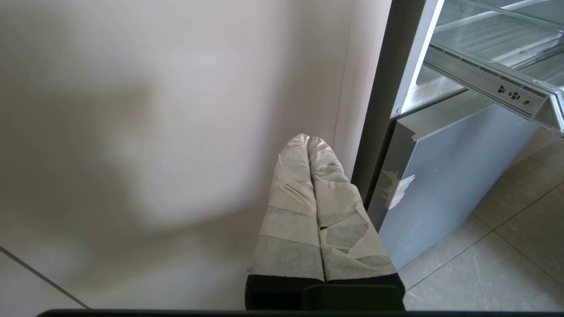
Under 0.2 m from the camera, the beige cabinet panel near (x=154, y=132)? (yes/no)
no

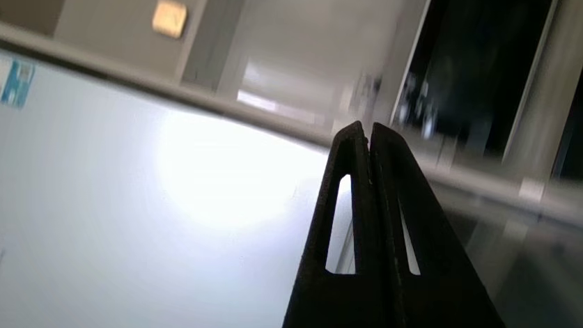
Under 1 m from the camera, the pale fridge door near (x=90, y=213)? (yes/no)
yes

